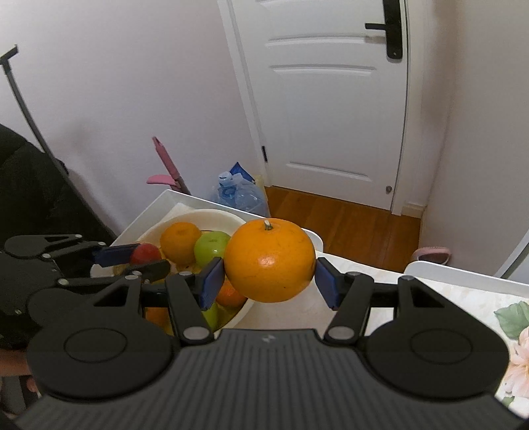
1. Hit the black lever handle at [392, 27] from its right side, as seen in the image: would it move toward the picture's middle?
yes
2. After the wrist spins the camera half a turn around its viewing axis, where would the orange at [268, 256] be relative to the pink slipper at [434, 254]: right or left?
right
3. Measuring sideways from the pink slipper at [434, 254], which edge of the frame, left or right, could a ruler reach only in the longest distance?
left
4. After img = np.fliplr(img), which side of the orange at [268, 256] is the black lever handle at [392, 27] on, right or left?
left
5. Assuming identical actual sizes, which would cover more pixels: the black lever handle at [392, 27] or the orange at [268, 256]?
the orange
